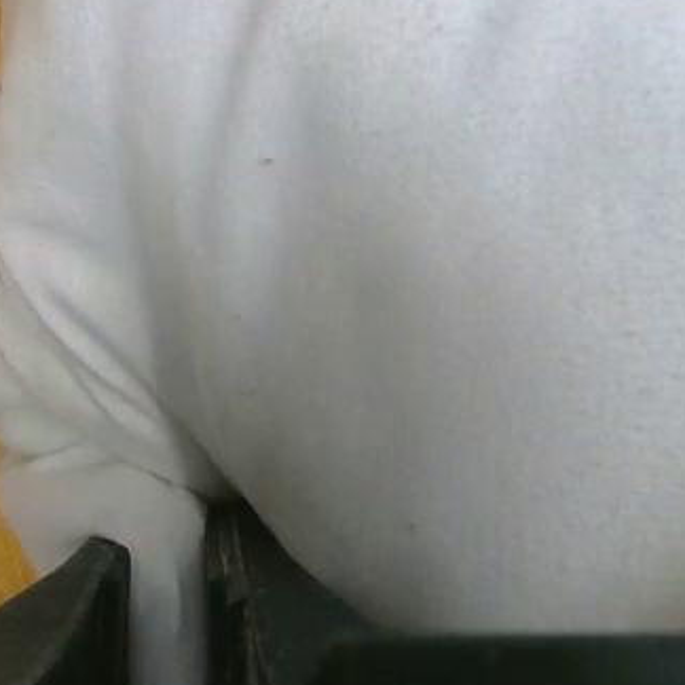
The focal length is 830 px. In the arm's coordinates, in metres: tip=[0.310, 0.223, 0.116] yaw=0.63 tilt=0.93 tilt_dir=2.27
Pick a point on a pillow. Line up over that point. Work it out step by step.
Pillow: pixel (457, 223)
Spot straight below the gripper: (180, 513)
Offset right in the picture ~ 0.037 m
Offset up in the picture ~ 0.035 m
Picture right, in the arm's axes = (cos(yaw), sin(yaw)) = (cos(0.63), sin(0.63)) = (0.808, 0.589)
Picture up, in the arm's axes = (-sin(yaw), cos(yaw)) = (-0.589, 0.808)
Move = offset right * picture right + offset up * picture up = 0.037 * (0.808, 0.589) + 0.035 * (-0.589, 0.808) = (0.009, 0.050) m
New position = tip + move = (0.310, 0.223) + (0.009, 0.050) = (0.319, 0.273) m
Length of the move = sqrt(0.009**2 + 0.050**2) = 0.051 m
Lined up before moving (within 0.02 m)? 0.051 >= 0.02, so no
